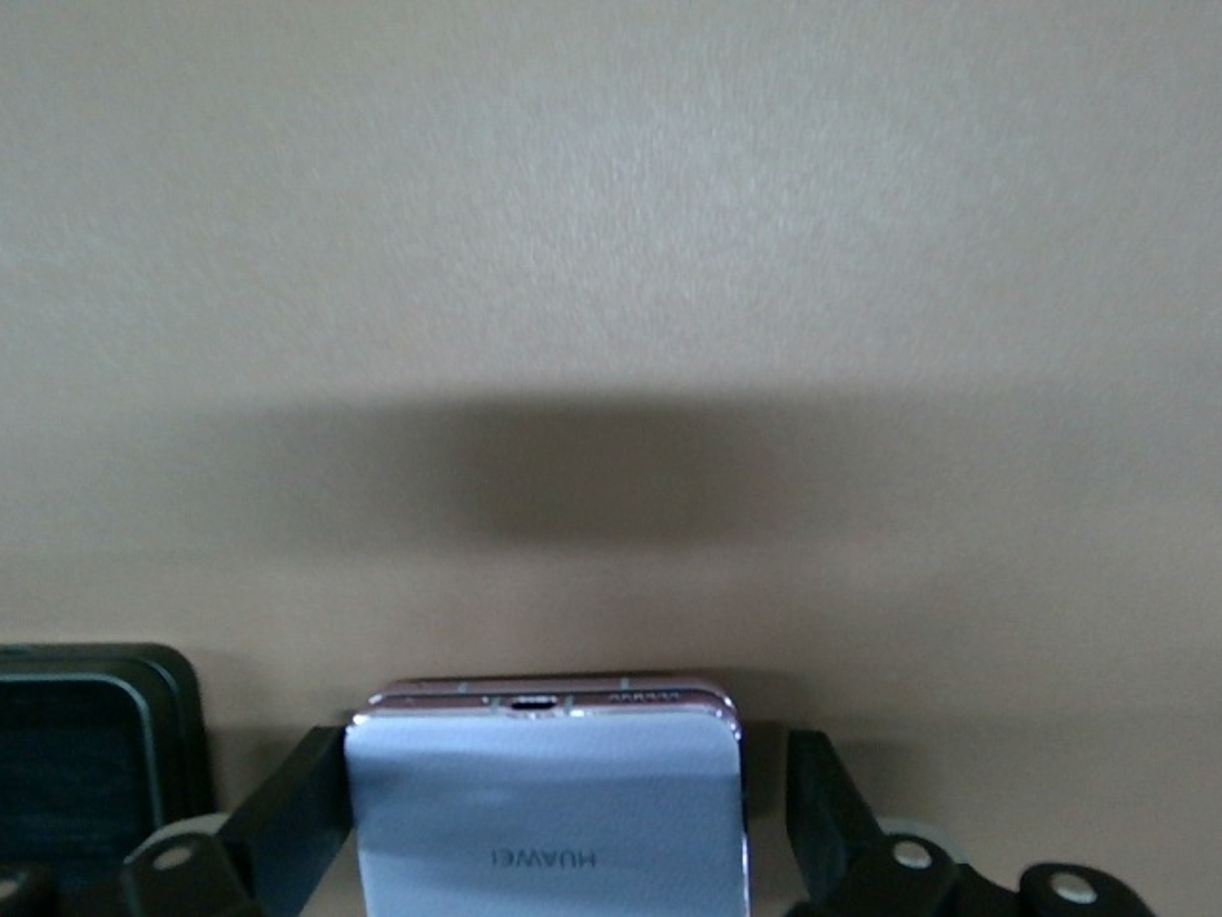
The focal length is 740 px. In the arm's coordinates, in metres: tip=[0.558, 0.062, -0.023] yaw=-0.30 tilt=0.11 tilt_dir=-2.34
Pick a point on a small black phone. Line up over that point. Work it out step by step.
Small black phone: at (77, 749)
Going straight down, the gripper lands at: (570, 746)
Error right in the picture ≈ -0.093 m
Error up in the picture ≈ 0.013 m
Picture right, in the arm's axes = (cos(yaw), sin(yaw)) = (cos(-0.30), sin(-0.30)) = (0.955, -0.296)
Picture up, in the arm's axes = (-sin(yaw), cos(yaw)) = (0.296, 0.955)
Move = error right * picture right + error up * picture up = -0.093 * (0.955, -0.296) + 0.013 * (0.296, 0.955) = (-0.085, 0.040) m
Goal = tip + move = (0.558, 0.062) + (-0.085, 0.040) = (0.473, 0.102) m
Distance to move = sqrt((-0.085)^2 + 0.040^2) = 0.094 m
Already lined up (within 0.02 m)? 0.094 >= 0.02, so no
